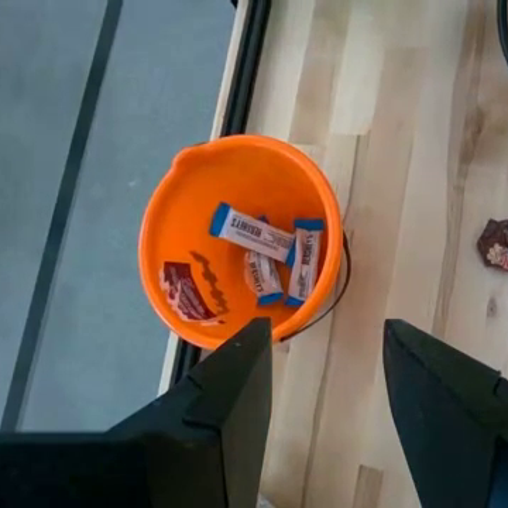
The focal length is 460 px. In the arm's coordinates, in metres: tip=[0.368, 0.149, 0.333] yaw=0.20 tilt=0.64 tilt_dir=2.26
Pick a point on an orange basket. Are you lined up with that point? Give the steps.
Orange basket: at (247, 171)
Where the gripper would land if lowered straight down: (422, 350)
Error right in the picture ≈ -0.130 m
Error up in the picture ≈ 0.153 m
Picture right, in the arm's axes = (cos(yaw), sin(yaw)) = (cos(0.20), sin(0.20)) = (0.980, 0.199)
Picture up, in the arm's axes = (-sin(yaw), cos(yaw)) = (-0.199, 0.980)
Move = error right * picture right + error up * picture up = -0.130 * (0.980, 0.199) + 0.153 * (-0.199, 0.980) = (-0.158, 0.124) m
New position = tip + move = (0.368, 0.149) + (-0.158, 0.124) = (0.210, 0.273) m
Distance to move = sqrt((-0.158)^2 + 0.124^2) = 0.201 m
Lined up (within 0.02 m)? 0.201 >= 0.02, so no
